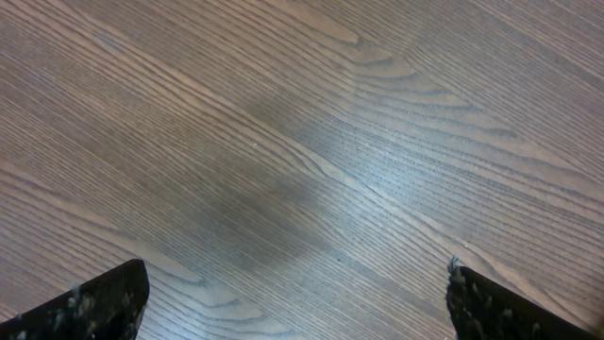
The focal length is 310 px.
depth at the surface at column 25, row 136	300 millimetres
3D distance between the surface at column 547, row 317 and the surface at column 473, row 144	276 millimetres
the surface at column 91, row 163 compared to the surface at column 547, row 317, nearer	The surface at column 547, row 317
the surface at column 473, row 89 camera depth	306 millimetres
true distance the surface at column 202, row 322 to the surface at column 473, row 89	356 millimetres
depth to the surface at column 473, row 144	305 millimetres
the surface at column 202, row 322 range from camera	301 millimetres
